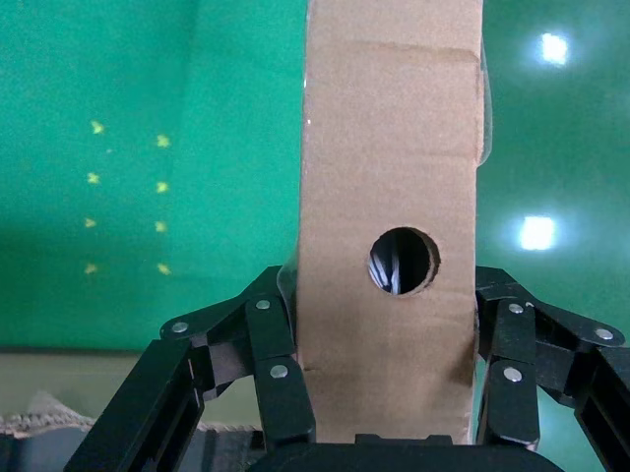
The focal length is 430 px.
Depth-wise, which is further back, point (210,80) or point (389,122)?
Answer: The more distant is point (210,80).
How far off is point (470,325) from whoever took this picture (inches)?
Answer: Roughly 5 in.
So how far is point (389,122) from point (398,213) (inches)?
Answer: roughly 1 in
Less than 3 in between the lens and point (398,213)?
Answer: No.
